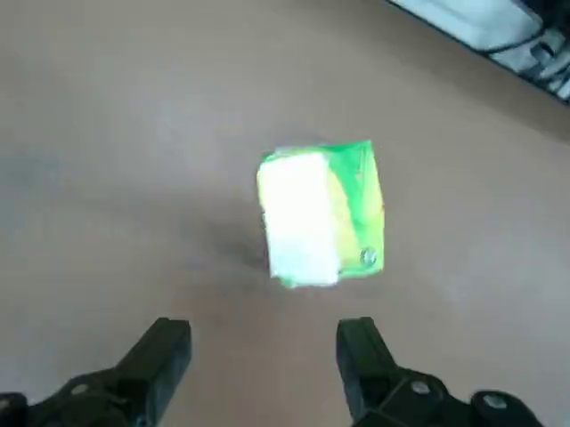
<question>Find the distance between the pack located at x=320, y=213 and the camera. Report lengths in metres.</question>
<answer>0.302 metres</answer>
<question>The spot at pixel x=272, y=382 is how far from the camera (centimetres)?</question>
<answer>38.3 centimetres</answer>
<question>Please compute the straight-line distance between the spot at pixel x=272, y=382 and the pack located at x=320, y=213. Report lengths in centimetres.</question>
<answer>20.9 centimetres</answer>
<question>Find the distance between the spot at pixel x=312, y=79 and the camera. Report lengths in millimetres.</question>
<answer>360 millimetres</answer>
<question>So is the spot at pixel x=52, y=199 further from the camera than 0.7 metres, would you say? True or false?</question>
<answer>False</answer>
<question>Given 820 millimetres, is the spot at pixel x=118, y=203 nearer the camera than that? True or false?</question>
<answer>True</answer>
